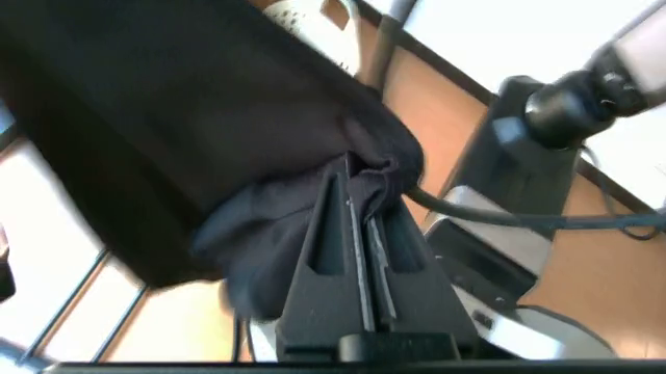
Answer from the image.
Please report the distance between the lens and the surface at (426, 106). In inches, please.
about 57.2 inches
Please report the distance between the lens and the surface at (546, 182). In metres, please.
about 0.437 metres
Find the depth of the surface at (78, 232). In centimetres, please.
about 102.4 centimetres
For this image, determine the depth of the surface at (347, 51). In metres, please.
about 1.091 metres
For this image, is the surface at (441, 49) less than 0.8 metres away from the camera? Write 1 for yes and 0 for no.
0
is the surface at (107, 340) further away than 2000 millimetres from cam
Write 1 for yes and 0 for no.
0
